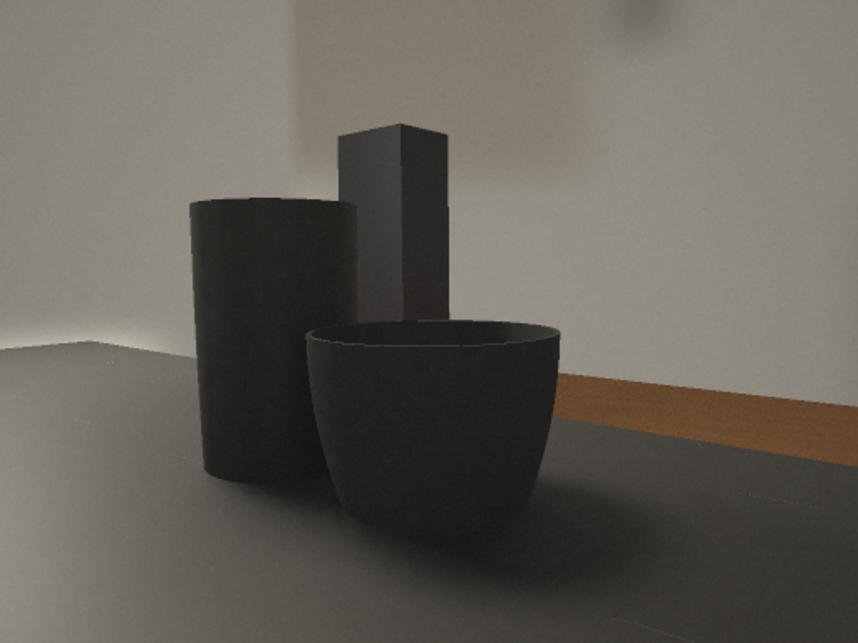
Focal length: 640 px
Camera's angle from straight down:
85 deg
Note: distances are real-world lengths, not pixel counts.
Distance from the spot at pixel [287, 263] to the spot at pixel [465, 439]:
18.0 centimetres
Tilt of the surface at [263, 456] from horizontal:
88 deg
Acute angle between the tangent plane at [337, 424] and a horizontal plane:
81 deg
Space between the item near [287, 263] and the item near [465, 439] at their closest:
0.6 centimetres
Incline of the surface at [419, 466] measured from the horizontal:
78 deg
